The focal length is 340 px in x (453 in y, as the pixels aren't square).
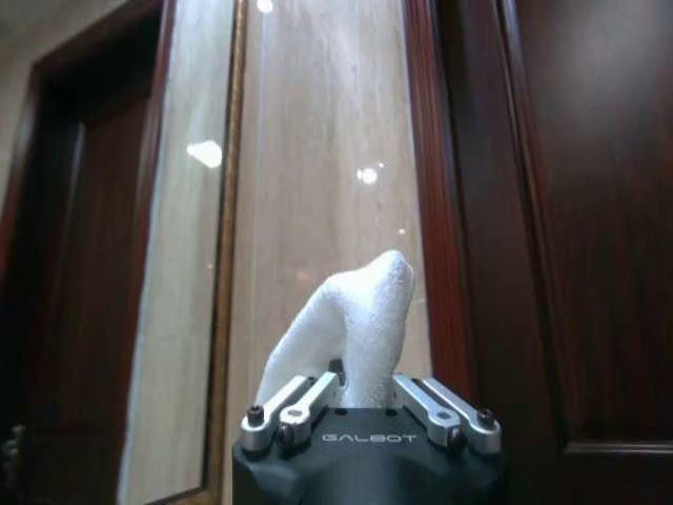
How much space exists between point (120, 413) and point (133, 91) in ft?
3.166

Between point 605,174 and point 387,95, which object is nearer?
point 605,174

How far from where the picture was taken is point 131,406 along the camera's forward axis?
85.1cm

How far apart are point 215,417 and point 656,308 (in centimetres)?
77.3

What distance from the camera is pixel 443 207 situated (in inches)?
25.27

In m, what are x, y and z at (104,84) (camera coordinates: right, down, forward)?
(-0.993, -0.542, 1.452)

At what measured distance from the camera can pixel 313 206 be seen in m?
0.797

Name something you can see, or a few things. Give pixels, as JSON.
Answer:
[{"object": "peak", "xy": [351, 321]}]

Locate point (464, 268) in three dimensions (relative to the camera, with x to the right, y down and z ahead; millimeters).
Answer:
(225, 17, 623)

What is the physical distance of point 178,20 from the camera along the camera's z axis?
116.7cm

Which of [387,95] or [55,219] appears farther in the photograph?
[55,219]

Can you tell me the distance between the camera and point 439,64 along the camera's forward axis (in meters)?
0.731

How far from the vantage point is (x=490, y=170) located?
739 mm

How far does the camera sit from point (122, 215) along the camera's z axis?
1.204m

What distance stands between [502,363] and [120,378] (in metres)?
0.901

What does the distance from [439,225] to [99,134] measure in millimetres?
1413

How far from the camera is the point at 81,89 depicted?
145.3 cm

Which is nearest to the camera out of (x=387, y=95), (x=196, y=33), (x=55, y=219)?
(x=387, y=95)
